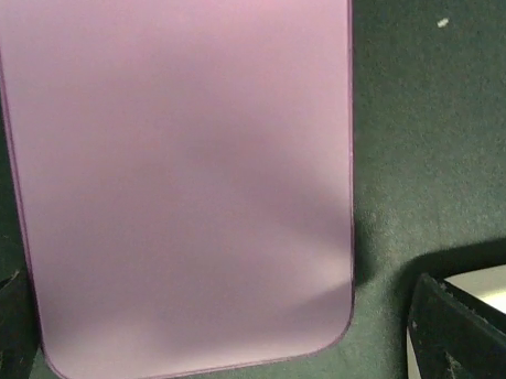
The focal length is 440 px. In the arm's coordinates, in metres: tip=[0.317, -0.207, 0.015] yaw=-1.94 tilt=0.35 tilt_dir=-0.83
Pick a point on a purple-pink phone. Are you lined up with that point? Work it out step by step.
Purple-pink phone: pixel (171, 18)
Going straight down, the gripper lands at: (225, 303)
Error right in the image ≈ -0.010 m
Error up in the image ≈ 0.060 m
Image right, in the arm's axes = (cos(yaw), sin(yaw)) = (cos(-1.94), sin(-1.94)) = (-0.361, -0.933)
Image up, in the arm's axes = (-sin(yaw), cos(yaw)) = (0.933, -0.361)
Move = error right × image right + error up × image up = -0.010 × (-0.361, -0.933) + 0.060 × (0.933, -0.361) = (0.060, -0.012) m
Target = tip + move = (0.317, -0.207) + (0.060, -0.012) = (0.377, -0.219) m
Distance to move = √(0.060² + (-0.012)²) = 0.061 m
Lined up (within 0.02 m)? 0.061 ≥ 0.02, so no
